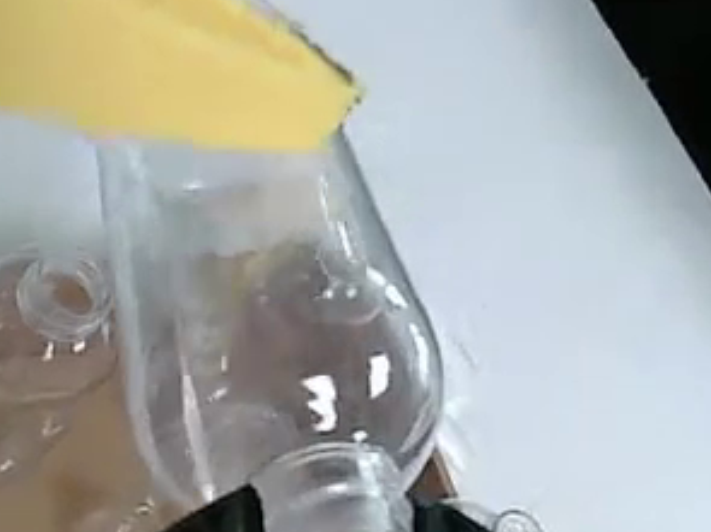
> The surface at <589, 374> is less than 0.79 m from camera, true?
Yes
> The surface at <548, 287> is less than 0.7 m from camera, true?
Yes
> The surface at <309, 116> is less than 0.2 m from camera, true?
Yes
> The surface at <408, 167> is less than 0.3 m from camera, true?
No
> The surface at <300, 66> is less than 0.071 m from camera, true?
No
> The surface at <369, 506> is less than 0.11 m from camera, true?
No
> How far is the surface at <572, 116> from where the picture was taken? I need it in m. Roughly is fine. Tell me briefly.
Estimated at 0.51 m.
